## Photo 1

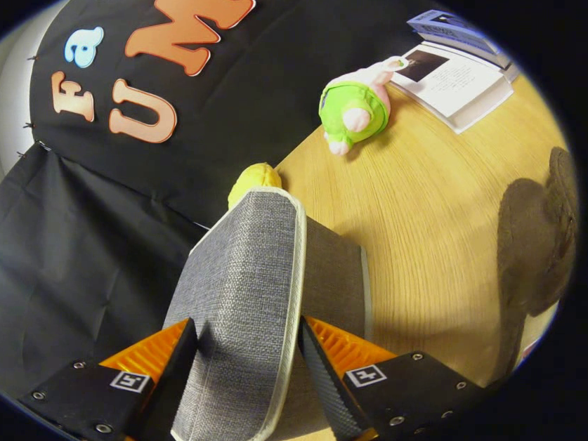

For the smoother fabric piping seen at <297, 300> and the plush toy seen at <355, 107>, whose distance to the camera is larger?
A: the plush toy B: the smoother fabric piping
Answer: A
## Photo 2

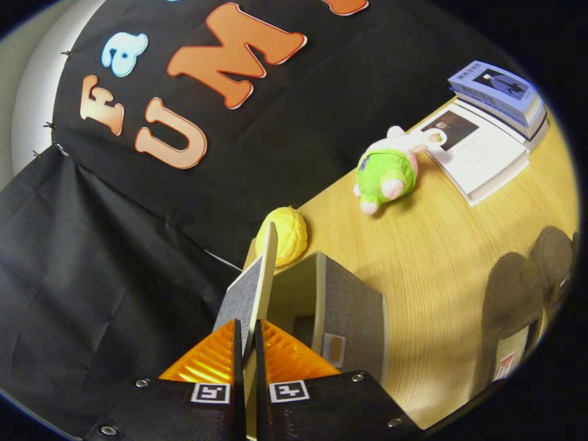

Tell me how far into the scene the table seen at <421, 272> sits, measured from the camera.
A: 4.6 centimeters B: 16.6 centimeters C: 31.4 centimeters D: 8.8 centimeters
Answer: C
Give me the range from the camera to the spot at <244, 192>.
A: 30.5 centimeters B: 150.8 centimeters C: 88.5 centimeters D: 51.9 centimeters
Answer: C
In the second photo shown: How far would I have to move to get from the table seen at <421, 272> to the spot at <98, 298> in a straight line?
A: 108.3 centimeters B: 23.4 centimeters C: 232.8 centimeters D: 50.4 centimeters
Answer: A
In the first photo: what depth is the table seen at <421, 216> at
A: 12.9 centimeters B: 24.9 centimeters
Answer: B
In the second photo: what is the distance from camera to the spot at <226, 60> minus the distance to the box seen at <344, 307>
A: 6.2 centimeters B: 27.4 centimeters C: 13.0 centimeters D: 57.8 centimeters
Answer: B
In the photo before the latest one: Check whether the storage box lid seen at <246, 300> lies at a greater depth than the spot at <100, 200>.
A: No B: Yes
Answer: A
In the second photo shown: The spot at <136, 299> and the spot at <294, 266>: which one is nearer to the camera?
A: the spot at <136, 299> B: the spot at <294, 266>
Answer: B
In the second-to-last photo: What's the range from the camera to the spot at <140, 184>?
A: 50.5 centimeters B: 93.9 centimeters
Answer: B
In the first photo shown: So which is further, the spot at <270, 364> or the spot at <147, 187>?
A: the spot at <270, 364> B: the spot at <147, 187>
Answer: B
